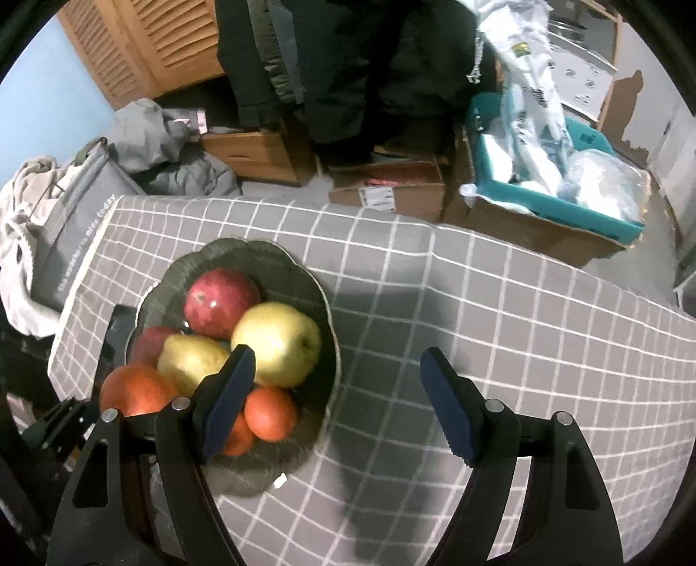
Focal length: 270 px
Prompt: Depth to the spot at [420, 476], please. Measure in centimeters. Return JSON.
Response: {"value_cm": 16.4}

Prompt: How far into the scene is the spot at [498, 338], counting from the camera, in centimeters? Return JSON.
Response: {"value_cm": 20.4}

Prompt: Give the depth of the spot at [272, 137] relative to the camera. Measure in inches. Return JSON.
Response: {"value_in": 24.5}

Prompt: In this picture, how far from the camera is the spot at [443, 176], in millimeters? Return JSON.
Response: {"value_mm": 555}

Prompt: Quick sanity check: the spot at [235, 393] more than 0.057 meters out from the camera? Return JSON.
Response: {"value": true}

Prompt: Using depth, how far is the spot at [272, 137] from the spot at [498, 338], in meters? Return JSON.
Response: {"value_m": 0.680}

